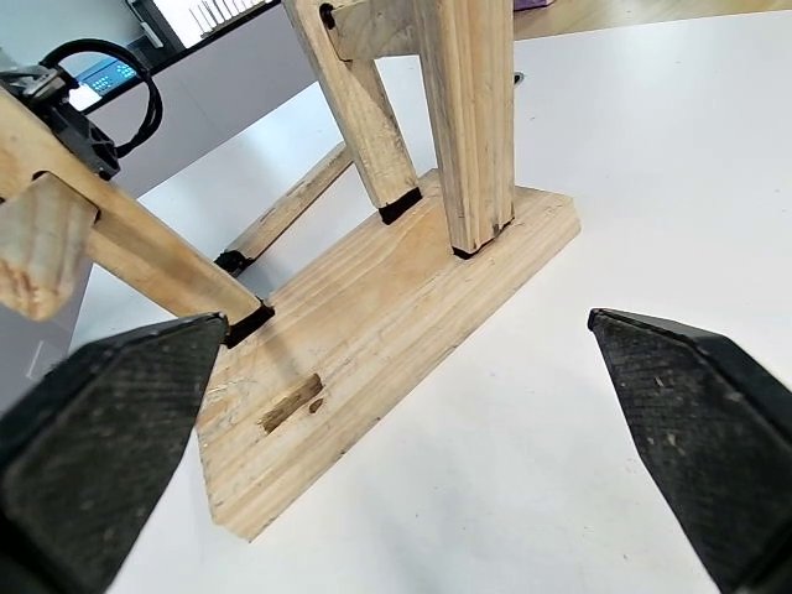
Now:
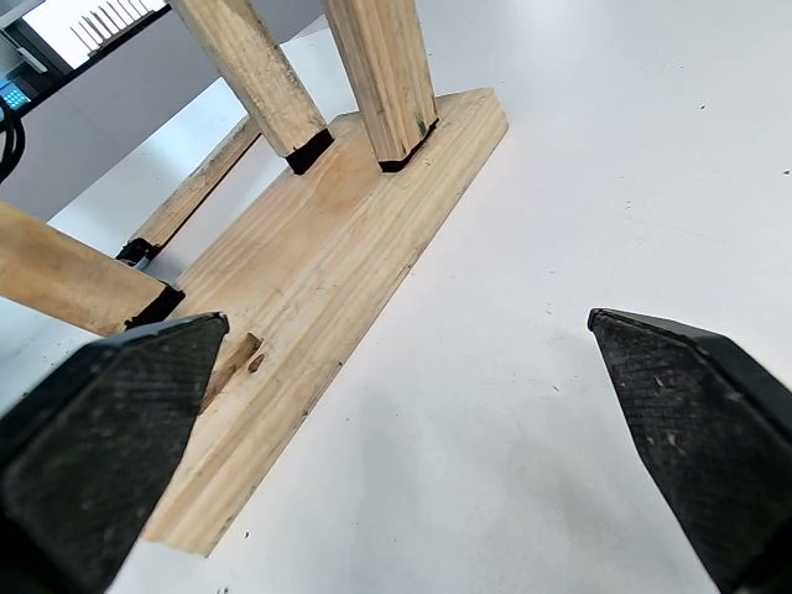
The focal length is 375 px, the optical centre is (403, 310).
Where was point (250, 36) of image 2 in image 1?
[372, 107]
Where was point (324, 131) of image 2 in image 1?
[415, 189]
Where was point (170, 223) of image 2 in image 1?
[264, 239]
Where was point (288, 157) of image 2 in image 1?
[380, 209]
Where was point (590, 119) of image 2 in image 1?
[686, 247]
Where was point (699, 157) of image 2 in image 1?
out of view
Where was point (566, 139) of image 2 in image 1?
[657, 262]
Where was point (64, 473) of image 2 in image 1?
on the gripper
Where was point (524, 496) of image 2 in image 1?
out of view
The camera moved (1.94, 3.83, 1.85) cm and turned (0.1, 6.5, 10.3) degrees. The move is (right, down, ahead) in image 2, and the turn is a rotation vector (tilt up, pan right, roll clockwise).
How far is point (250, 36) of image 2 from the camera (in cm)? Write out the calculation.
Same point in image 1: (372, 107)
Lens distortion: small
Without the rotation = (372, 107) rotated by (-0.1, -6.5, -10.3) degrees = (292, 116)
Parallax in y = 116 - 36 = 80 px
Pixels from centre = 116 - 310 = -194 px
Depth = (focal length * move down - pixels from centre * move ahead) / parallax = (375 * 3.83 - (-194) * 1.85) / 80 = (1436.25 - (-358.9)) / 80 = 1795.15 / 80 = 22.4 cm
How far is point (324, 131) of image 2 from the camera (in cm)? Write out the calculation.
Same point in image 1: (415, 189)
Lens distortion: small
Without the rotation = (415, 189) rotated by (-0.1, -6.5, -10.3) degrees = (351, 193)
Parallax in y = 193 - 131 = 62 px
Pixels from centre = 193 - 310 = -117 px
Depth = (focal length * move down - pixels from centre * move ahead) / parallax = (375 * 3.83 - (-117) * 1.85) / 62 = (1436.25 - (-216.45)) / 62 = 1652.7 / 62 = 26.7 cm
